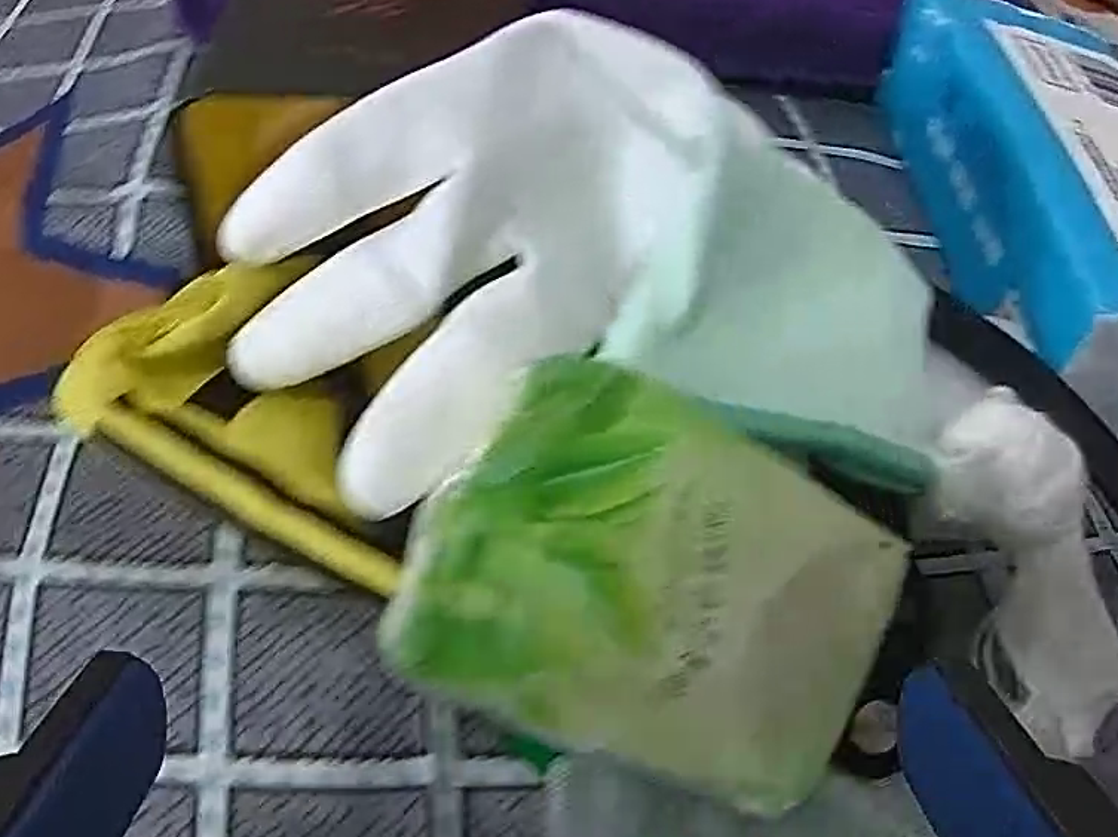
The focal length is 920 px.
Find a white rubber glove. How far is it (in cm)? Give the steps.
Location: (566, 141)
Opposite edges: (289, 385), (663, 45)
Span in pixels = √((663 - 289)² + (385 - 45)²) = 505 px
Actual span ≈ 10.0 cm
Depth = focal length × actual span / span in pixels = 920 × 10.0 / 505 = 18.2 cm
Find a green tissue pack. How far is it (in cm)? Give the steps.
Location: (640, 583)
Opposite edges: (579, 750), (716, 414)
Span in pixels = √((716 - 579)² + (750 - 414)²) = 363 px
Actual span ≈ 5.7 cm
Depth = focal length × actual span / span in pixels = 920 × 5.7 / 363 = 14.4 cm
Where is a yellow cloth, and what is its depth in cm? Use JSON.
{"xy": [146, 383], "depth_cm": 17.3}
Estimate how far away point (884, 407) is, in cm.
16.6
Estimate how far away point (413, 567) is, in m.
0.132
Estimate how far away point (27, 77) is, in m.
0.273
